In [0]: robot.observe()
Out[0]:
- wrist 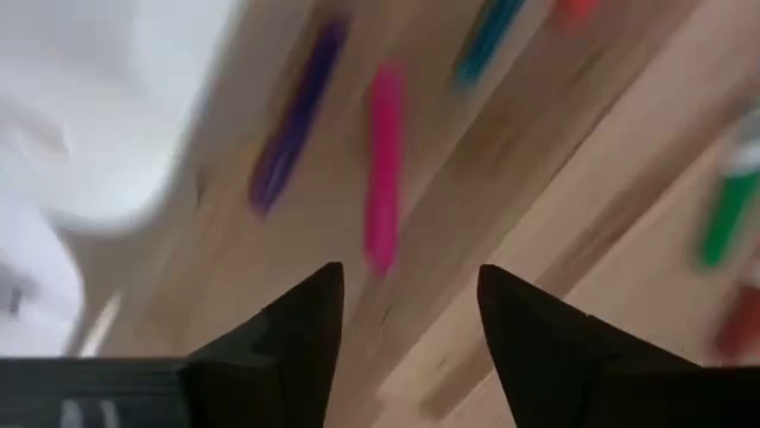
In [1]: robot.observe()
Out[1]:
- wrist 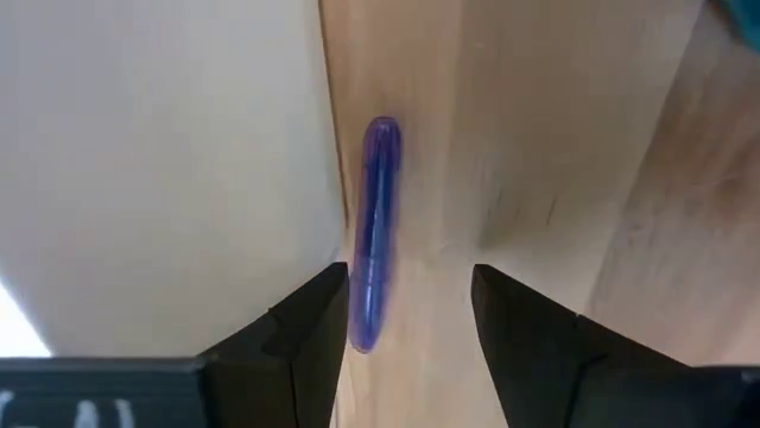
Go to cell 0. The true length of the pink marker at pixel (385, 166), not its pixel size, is 0.097 meters.
